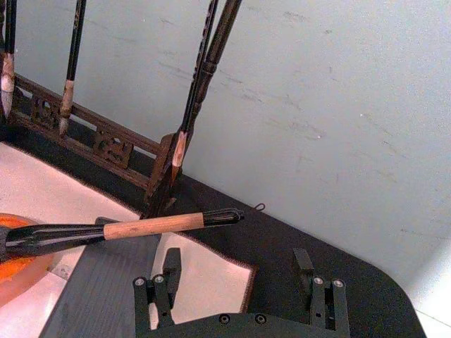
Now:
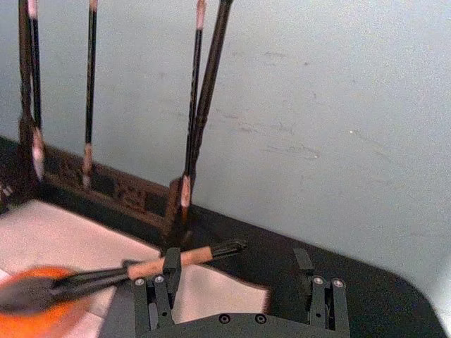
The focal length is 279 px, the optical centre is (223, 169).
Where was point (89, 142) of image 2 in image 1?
[71, 79]
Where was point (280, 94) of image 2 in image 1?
[293, 62]
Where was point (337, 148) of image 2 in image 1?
[343, 131]
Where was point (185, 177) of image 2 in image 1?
[181, 133]
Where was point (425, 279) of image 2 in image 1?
[403, 276]
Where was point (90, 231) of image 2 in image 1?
[61, 183]
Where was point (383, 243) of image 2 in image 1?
[370, 236]
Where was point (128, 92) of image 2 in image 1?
[122, 35]
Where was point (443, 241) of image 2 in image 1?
[429, 241]
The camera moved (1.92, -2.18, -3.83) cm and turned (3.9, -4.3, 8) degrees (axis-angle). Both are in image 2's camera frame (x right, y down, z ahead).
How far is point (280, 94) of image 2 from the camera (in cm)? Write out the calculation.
In image 1: (293, 62)
Lens distortion: small
Corrected for the turn = (293, 62) rotated by (-3.9, 4.3, -8) degrees = (299, 71)
Disparity in y = 71 - 94 = -23 px
Pixels from centre = 71 - 169 = -98 px
Depth = (focal length · move down - pixels from centre · move ahead) / disparity = (279 · (-2.18) - (-98) · (-3.83)) / (-23) = (-608.22 - 375.34) / (-23) = -983.56 / (-23) = 42.8 cm
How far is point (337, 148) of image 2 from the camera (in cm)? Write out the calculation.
In image 1: (343, 131)
Lens distortion: small
Corrected for the turn = (343, 131) rotated by (-3.9, 4.3, -8) degrees = (362, 131)
Disparity in x = 362 - 337 = 25 px
Pixels from centre = 362 - 223 = 139 px
Depth = (focal length · move right - pixels from centre · move ahead) / disparity = (279 · 1.92 - 139 · (-3.83)) / 25 = (535.68 - (-532.37)) / 25 = 1068.05 / 25 = 42.7 cm
